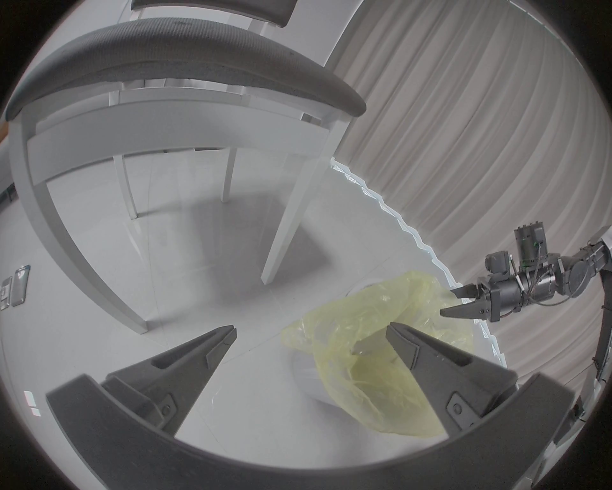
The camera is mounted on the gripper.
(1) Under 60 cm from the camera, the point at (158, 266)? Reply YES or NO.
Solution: YES.
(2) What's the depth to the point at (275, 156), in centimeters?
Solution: 111.5 cm.
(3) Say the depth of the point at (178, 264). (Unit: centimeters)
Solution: 37.3 cm.
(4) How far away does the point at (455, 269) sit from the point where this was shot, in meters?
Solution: 0.961 m.
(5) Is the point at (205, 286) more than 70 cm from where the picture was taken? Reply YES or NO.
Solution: NO.
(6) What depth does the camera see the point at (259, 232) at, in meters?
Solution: 0.567 m.
